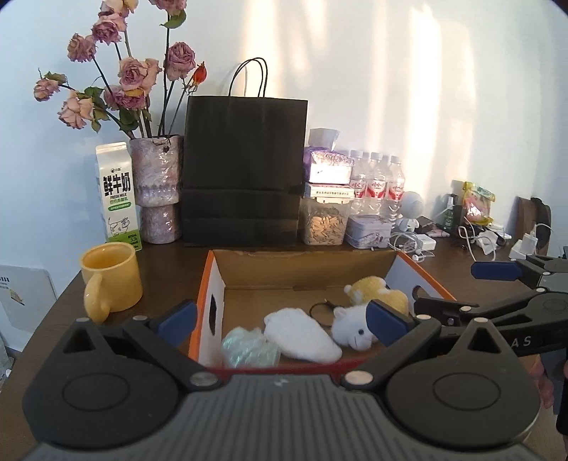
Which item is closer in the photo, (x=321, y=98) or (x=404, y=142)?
(x=321, y=98)

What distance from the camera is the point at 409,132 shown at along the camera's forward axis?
679 millimetres

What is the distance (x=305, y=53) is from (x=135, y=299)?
66.1 cm

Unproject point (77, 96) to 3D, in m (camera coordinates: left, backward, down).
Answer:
(0.371, -0.318, -0.254)

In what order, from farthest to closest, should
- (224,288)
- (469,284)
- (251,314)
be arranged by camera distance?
(469,284) → (224,288) → (251,314)

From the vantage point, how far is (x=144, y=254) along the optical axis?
51.2cm

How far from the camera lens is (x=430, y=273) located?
525 millimetres

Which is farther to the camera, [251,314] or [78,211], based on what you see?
[78,211]

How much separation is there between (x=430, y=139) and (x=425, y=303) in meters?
0.728

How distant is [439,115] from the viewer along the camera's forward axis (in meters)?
0.670

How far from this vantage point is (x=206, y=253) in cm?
54.6

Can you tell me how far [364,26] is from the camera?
21.17 inches

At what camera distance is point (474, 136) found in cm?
71.6

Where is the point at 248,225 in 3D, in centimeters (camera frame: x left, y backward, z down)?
(7.6, -58.0, -2.7)

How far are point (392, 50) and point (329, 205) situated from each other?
51.1 centimetres

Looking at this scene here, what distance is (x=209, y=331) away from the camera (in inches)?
10.63

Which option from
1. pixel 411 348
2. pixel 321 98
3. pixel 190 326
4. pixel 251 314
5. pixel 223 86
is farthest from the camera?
pixel 321 98

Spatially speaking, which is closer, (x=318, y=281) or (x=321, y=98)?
(x=318, y=281)

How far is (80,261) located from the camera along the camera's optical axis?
1.020 feet

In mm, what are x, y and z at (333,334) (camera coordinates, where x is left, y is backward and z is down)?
(-63, -316, 123)

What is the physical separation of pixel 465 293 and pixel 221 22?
841 mm

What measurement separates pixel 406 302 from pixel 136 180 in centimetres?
54.6

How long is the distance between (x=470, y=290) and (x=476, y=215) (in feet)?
1.572
